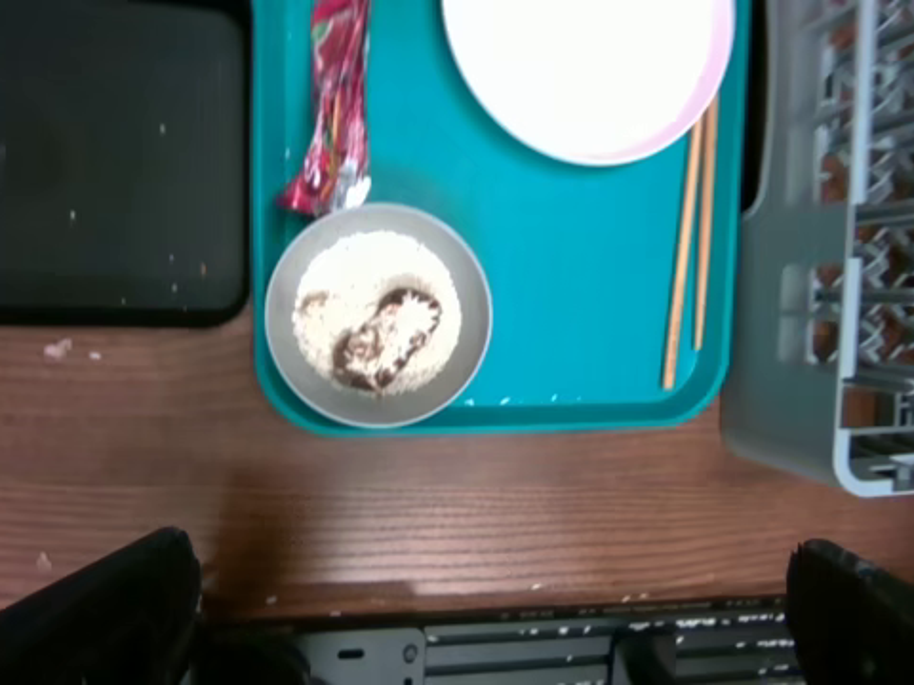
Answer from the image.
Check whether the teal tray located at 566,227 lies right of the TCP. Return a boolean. True
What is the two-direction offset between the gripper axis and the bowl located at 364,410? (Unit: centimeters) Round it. It's 7 centimeters left and 11 centimeters down.
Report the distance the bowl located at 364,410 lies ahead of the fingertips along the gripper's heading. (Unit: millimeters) Still 222 millimeters.
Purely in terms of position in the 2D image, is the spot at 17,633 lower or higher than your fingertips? The spot at 17,633 is lower in the 2D image.
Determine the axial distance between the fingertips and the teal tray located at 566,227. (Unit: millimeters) That'd be 320 millimeters.
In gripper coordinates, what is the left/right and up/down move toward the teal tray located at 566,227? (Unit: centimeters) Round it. It's 5 centimeters right and 4 centimeters down.
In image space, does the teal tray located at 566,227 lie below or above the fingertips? In the 2D image, the teal tray located at 566,227 is above the fingertips.
